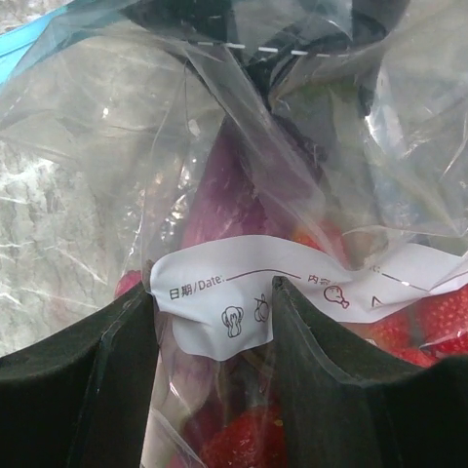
Which way should the gripper drift, left or right, to bump into the bag seen at (x=314, y=141)? Right.
Which way should the camera pan to bring the bag seen at (x=314, y=141) to the centre of the view, left or right? Right.
